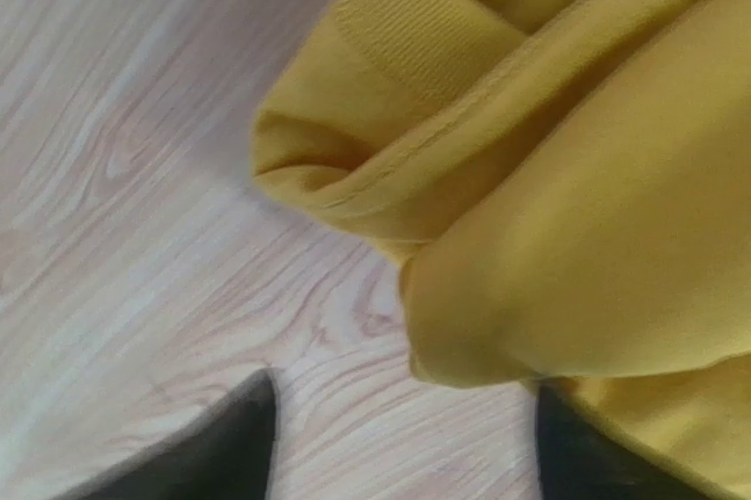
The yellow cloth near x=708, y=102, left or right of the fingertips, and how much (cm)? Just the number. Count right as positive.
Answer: 4.3
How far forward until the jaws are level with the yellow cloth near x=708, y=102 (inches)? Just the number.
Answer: 0.3
